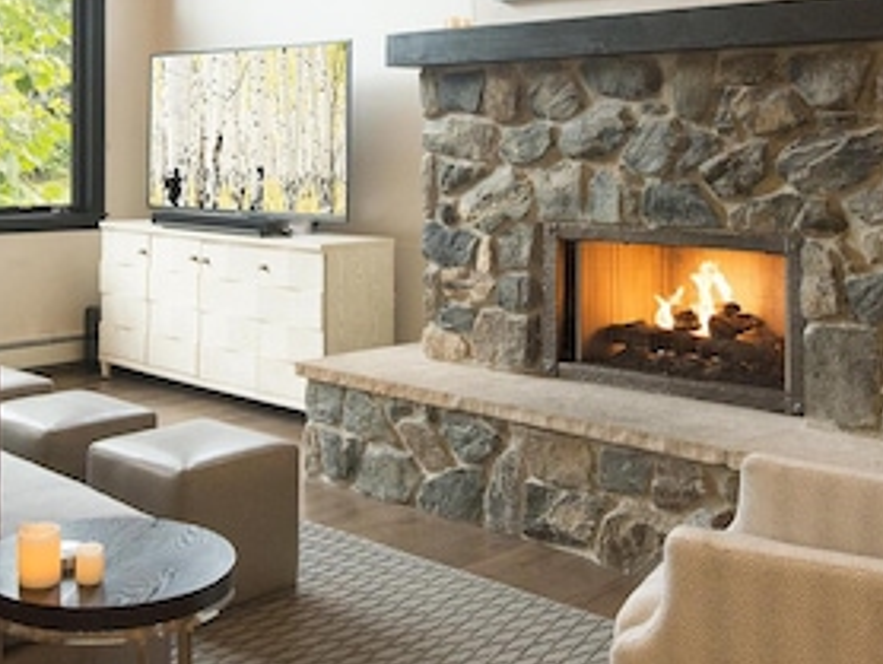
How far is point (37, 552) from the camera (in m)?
2.10
